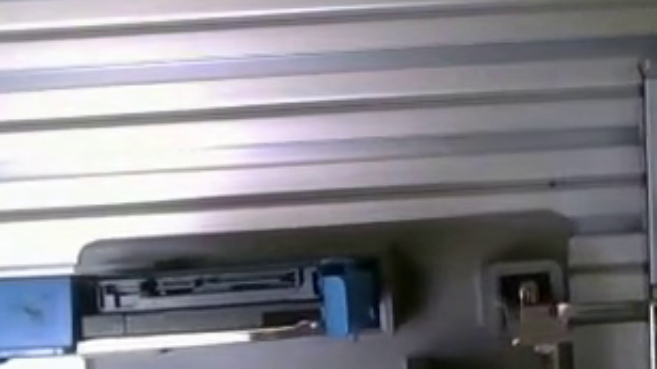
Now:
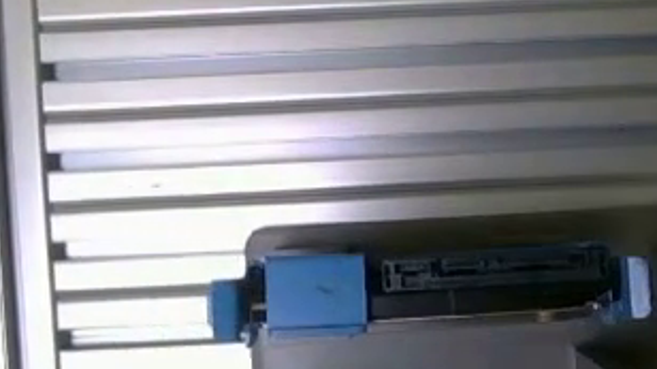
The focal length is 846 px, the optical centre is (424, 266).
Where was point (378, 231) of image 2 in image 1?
[211, 242]
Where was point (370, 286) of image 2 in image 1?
[79, 307]
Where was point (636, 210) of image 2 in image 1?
[469, 219]
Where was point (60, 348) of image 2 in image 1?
out of view
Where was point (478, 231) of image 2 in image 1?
[311, 242]
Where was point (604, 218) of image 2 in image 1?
[437, 228]
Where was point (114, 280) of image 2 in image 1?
out of view
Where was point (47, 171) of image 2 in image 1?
out of view
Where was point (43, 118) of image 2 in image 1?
out of view
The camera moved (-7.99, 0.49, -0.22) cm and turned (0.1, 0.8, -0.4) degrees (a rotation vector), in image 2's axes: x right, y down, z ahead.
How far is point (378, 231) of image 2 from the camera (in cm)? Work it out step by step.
Same point in image 1: (211, 242)
Lens distortion: small
With the camera's turn undone = (211, 242) rotated by (-0.1, -0.8, 0.4) degrees = (199, 242)
Parallax in x = 199 - 378 = -179 px
Pixels from centre = 199 - 424 = -225 px
Depth = (focal length × move right - pixels from centre × move ahead) / parallax = (846 × (-7.99) - (-225) × (-0.22)) / (-179) = (-6759.54 - 49.5) / (-179) = -6809.04 / (-179) = 38.0 cm
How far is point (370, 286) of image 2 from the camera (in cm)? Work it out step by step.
Same point in image 1: (79, 307)
Lens distortion: small
With the camera's turn undone = (79, 307) rotated by (-0.1, -0.8, 0.4) degrees = (65, 306)
Parallax in x = 65 - 370 = -305 px
Pixels from centre = 65 - 424 = -359 px
Depth = (focal length × move right - pixels from centre × move ahead) / parallax = (846 × (-7.99) - (-359) × (-0.22)) / (-305) = (-6759.54 - 78.98) / (-305) = -6838.52 / (-305) = 22.4 cm
